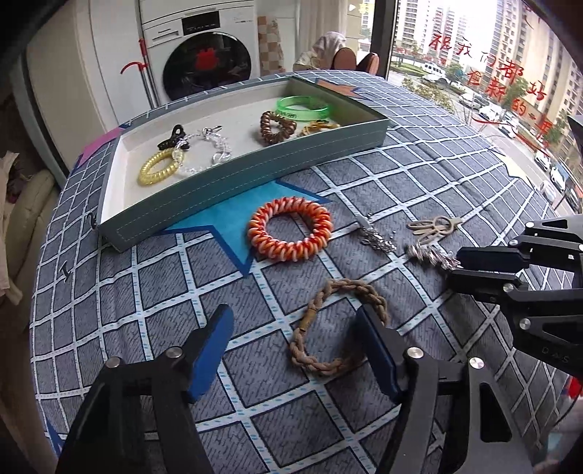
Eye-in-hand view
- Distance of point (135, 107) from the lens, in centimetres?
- 79.7 cm
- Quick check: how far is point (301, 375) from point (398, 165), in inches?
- 8.2 in
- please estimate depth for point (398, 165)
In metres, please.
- 0.202 m
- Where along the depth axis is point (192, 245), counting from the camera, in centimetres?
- 14.9 cm
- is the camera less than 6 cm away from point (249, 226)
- no
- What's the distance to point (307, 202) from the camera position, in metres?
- 0.155 m
